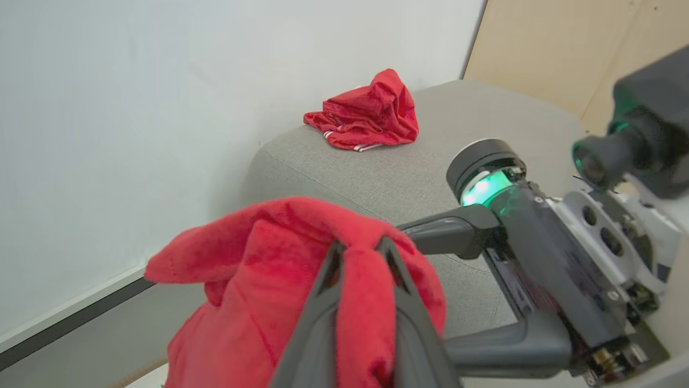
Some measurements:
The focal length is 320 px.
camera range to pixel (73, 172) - 0.516 meters
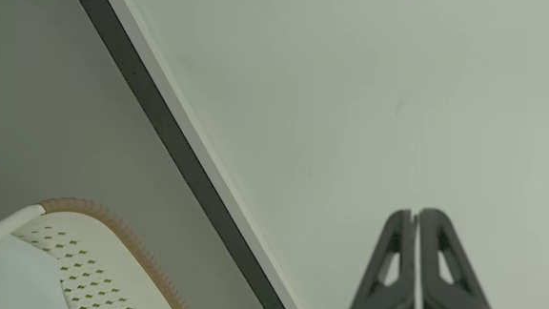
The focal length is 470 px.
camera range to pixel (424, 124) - 0.609 meters
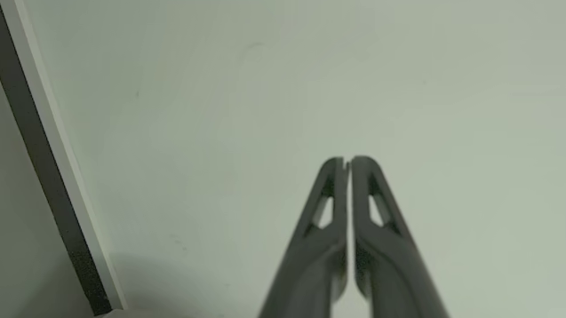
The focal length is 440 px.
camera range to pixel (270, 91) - 0.632 meters
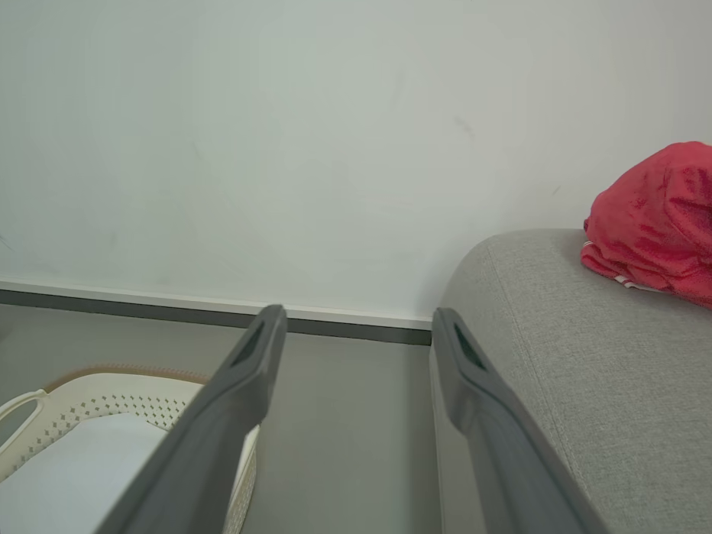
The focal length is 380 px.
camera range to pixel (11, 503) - 0.373 meters
